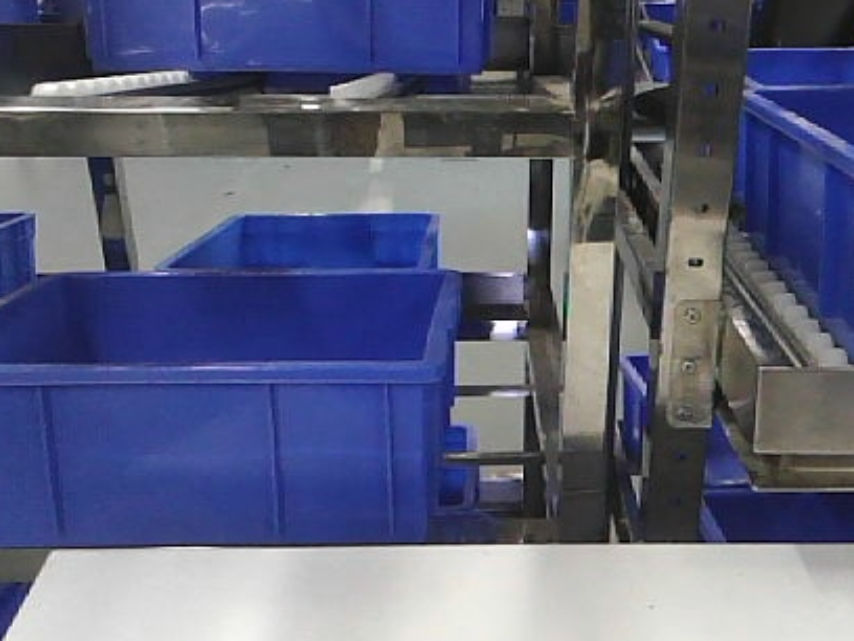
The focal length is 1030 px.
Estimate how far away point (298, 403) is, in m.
0.88
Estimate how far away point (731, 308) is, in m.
0.88
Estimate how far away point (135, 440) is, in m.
0.90
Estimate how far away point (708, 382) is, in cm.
90.2
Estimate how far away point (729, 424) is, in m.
0.90
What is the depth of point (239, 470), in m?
0.90
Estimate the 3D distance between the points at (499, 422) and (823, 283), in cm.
147.3
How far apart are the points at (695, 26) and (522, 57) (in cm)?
74.6
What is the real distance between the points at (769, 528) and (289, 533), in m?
0.72
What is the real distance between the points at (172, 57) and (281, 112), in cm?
45.8
